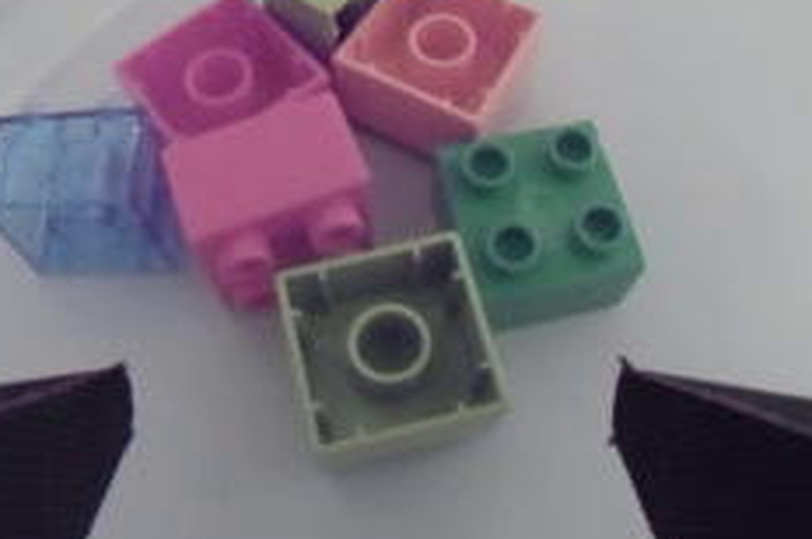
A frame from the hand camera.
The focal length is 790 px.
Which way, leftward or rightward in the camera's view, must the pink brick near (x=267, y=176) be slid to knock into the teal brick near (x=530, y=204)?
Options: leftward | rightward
rightward
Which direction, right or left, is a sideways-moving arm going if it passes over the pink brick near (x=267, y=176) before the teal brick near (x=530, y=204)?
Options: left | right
right
